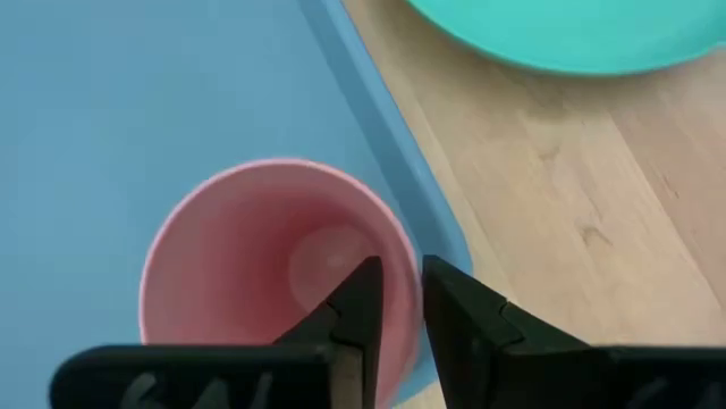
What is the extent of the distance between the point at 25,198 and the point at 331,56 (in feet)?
0.713

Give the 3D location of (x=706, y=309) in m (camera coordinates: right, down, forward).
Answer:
(0.183, 0.055, 0.193)

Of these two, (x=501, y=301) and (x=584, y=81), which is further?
(x=584, y=81)

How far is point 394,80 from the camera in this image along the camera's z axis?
8.63 inches

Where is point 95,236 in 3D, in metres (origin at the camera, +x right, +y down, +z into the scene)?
(-0.169, 0.019, 0.227)

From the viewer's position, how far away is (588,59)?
19.7cm

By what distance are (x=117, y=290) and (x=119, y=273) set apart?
0.010m

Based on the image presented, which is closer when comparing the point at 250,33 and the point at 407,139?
the point at 407,139

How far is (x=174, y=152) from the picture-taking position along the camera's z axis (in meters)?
0.227

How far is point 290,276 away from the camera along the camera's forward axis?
0.183m

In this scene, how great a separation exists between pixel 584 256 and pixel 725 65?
0.437ft

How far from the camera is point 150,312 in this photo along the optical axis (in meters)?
0.100

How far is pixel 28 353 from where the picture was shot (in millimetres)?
224

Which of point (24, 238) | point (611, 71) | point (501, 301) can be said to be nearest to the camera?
point (501, 301)

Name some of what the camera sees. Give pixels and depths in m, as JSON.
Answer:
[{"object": "cup", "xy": [262, 261], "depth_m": 0.159}]

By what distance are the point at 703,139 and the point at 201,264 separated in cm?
26.2

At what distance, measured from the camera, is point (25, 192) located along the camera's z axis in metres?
0.234

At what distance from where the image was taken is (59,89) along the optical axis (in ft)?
0.782
